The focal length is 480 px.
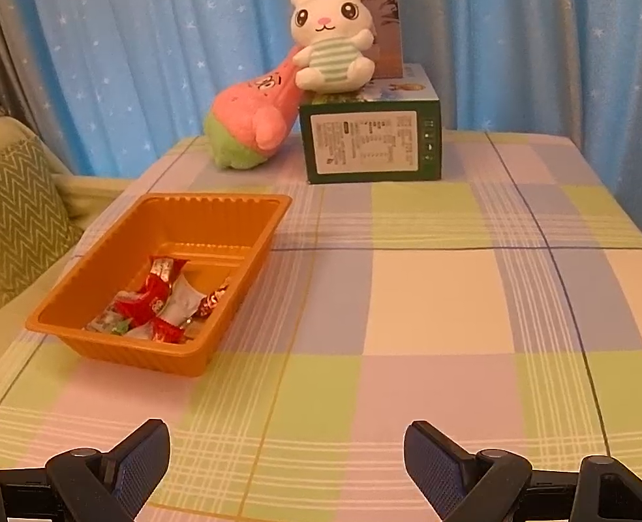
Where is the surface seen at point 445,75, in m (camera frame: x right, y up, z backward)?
(0.245, 0.365, -0.889)

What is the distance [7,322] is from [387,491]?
45.61 inches

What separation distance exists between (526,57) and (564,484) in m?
1.005

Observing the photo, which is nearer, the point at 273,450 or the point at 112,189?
the point at 273,450

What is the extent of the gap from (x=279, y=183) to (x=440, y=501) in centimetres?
70.6

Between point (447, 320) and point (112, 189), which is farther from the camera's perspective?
point (112, 189)

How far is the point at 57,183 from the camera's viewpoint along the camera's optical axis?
1.398m

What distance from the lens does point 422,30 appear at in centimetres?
85.1

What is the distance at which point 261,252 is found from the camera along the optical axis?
510mm

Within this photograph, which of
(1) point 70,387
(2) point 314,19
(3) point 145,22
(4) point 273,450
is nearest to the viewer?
(4) point 273,450

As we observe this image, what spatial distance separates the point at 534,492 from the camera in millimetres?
79

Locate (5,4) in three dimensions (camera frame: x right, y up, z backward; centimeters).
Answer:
(-98.8, 87.1, -117.9)

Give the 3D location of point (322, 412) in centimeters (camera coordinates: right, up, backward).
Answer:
(0.2, -13.0, -40.9)

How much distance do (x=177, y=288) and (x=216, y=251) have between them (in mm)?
124

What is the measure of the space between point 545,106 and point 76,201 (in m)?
1.331

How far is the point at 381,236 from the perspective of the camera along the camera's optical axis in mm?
621

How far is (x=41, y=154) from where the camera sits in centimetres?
130.3

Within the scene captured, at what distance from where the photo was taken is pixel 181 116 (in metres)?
1.287

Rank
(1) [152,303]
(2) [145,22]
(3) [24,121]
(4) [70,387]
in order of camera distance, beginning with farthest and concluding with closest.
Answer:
(3) [24,121], (2) [145,22], (1) [152,303], (4) [70,387]

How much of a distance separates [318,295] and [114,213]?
40.8cm

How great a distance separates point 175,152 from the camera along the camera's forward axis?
0.949 meters

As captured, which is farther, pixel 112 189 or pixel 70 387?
pixel 112 189

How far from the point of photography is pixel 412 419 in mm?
392
